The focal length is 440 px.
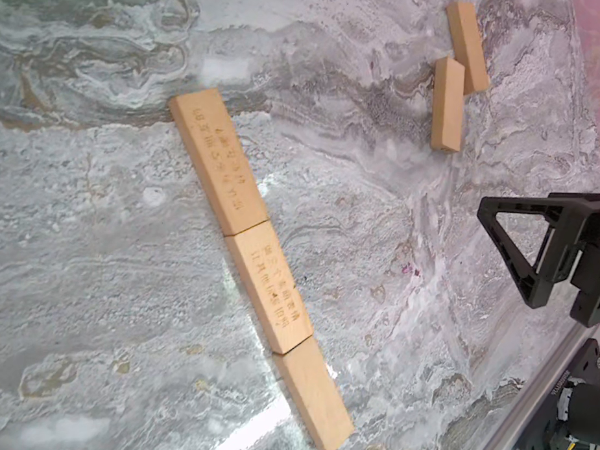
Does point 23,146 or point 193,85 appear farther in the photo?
point 193,85

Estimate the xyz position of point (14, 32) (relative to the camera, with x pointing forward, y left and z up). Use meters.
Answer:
(0.244, 0.122, 0.081)

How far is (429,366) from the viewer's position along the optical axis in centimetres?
36.0

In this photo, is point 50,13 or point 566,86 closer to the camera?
point 50,13

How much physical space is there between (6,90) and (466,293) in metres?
0.339

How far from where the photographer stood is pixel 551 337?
458mm

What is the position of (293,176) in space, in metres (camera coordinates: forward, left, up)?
(0.306, 0.001, 0.030)

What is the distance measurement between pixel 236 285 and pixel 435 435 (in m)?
0.219

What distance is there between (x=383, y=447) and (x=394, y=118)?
0.247m

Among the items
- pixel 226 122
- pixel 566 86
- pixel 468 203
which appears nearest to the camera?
pixel 226 122

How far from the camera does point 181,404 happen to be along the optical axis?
0.869ft

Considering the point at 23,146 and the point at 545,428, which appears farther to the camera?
the point at 545,428

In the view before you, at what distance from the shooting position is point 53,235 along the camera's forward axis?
0.801 feet

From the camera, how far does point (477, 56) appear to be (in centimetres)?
39.1

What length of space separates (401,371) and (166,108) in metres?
0.240

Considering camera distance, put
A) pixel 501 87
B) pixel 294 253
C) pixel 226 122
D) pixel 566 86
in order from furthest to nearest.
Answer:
pixel 566 86, pixel 501 87, pixel 294 253, pixel 226 122

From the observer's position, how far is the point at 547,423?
432 mm

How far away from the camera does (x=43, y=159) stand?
0.245 m

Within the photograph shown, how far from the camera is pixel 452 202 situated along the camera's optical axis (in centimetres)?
38.4

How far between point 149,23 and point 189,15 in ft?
0.074

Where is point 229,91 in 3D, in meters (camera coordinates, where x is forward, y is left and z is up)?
(0.289, 0.038, 0.075)

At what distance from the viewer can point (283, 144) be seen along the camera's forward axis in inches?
11.99

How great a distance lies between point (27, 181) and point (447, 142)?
279mm
